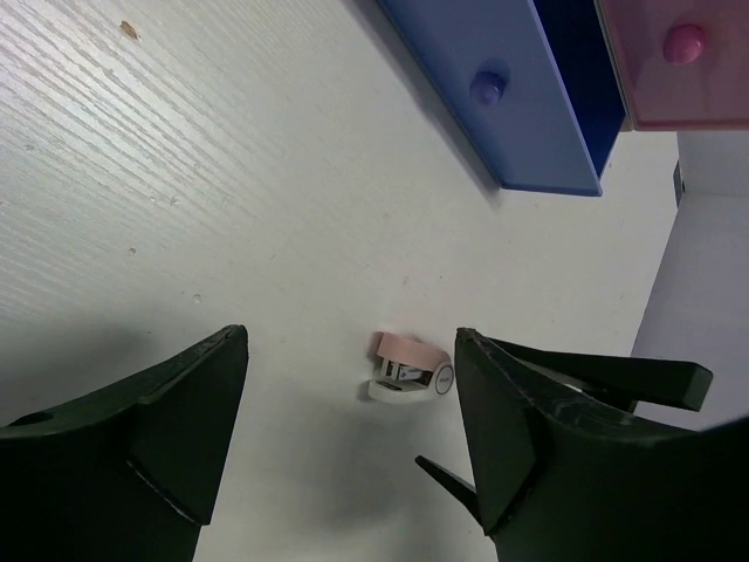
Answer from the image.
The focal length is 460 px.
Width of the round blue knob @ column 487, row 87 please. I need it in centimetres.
1.8 centimetres.

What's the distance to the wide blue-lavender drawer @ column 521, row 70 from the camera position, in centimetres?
24.4 centimetres.

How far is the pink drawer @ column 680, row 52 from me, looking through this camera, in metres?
0.244 metres.

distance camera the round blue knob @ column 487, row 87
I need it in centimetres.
25.6 centimetres.

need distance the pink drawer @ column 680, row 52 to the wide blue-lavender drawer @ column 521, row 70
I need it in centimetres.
8.6 centimetres.

